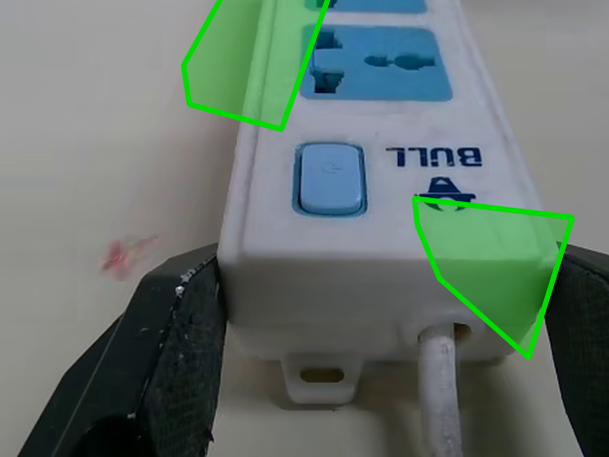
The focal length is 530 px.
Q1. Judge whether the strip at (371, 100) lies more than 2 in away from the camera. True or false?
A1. true

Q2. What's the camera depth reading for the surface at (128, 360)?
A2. roughly 2.5 in

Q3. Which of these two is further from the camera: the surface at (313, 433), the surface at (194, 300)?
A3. the surface at (313, 433)

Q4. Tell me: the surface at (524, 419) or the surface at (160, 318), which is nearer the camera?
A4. the surface at (160, 318)

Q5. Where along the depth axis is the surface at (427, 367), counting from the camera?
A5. roughly 3.5 in

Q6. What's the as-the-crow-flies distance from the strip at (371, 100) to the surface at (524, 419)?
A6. roughly 2.8 in

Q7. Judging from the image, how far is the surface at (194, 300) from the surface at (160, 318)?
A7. roughly 0.4 in

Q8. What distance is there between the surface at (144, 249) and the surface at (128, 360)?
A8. roughly 2.6 in

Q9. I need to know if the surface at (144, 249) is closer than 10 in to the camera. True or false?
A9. true

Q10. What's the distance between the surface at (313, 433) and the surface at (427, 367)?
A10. roughly 1.0 in

